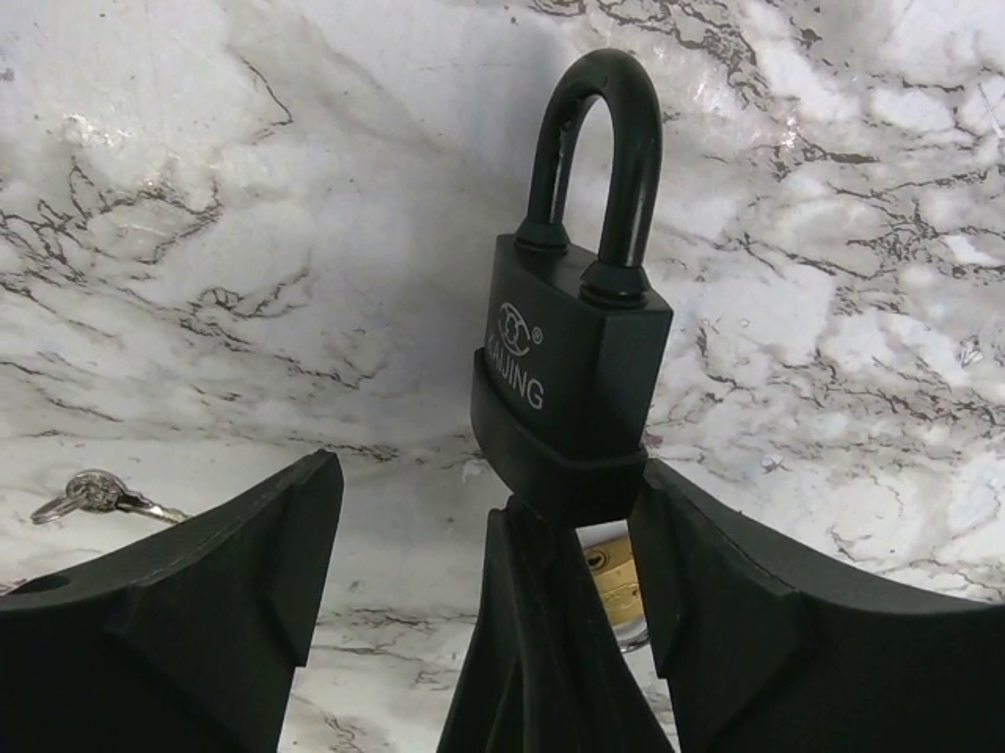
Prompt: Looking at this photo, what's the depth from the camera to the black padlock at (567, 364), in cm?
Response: 10.9

